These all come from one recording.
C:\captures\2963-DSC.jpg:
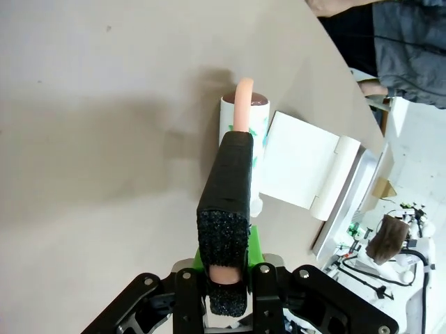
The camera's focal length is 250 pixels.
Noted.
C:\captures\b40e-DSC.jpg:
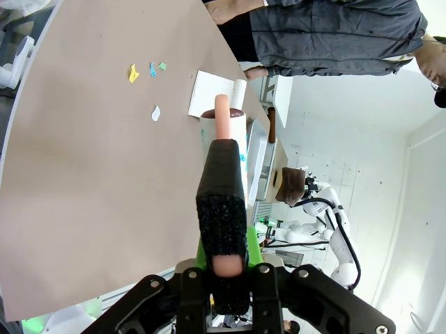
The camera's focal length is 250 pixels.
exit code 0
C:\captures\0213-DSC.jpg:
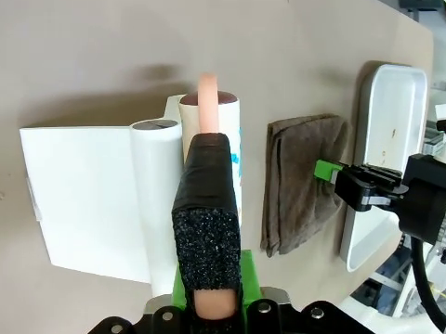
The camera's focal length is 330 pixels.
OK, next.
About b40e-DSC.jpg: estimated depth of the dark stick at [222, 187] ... 10 cm
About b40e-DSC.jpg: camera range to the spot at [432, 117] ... 253 cm
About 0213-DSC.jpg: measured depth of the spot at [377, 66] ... 48 cm
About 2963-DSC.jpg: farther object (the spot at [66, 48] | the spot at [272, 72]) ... The spot at [272, 72]
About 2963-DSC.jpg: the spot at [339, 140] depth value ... 29 cm
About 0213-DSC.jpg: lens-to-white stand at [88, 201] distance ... 19 cm
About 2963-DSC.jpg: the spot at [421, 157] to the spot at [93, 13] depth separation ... 292 cm
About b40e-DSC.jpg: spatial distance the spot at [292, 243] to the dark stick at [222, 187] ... 243 cm
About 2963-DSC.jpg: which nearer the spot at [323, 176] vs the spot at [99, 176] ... The spot at [99, 176]
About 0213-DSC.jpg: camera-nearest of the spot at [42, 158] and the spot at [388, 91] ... The spot at [42, 158]
